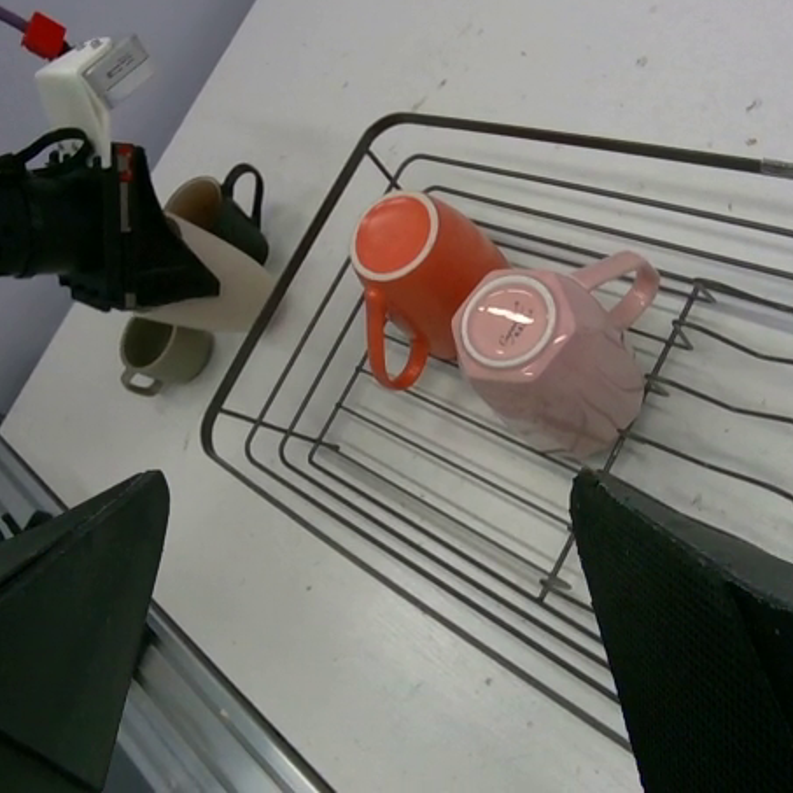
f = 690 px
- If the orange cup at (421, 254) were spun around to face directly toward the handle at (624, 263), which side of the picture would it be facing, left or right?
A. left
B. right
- B
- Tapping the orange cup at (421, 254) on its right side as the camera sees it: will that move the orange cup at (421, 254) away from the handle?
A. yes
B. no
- A
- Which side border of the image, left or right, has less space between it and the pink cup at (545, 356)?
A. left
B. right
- B
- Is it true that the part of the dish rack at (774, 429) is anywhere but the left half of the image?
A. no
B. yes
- B
